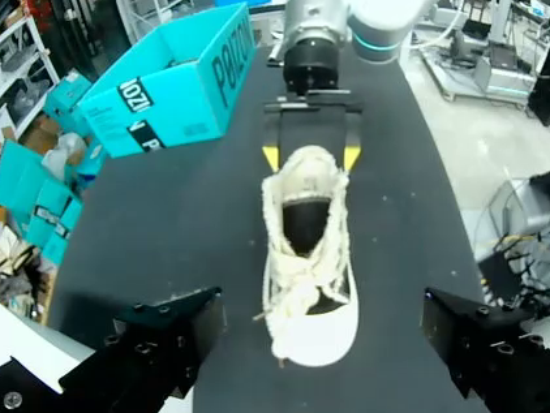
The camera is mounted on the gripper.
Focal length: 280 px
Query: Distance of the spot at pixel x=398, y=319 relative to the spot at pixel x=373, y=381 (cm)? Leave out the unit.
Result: 7.5
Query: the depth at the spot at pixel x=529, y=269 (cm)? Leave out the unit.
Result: 69.7
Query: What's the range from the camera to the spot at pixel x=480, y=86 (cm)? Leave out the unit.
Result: 141.7
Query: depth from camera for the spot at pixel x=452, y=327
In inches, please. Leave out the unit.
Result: 2.6
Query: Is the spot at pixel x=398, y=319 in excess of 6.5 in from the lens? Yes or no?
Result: Yes
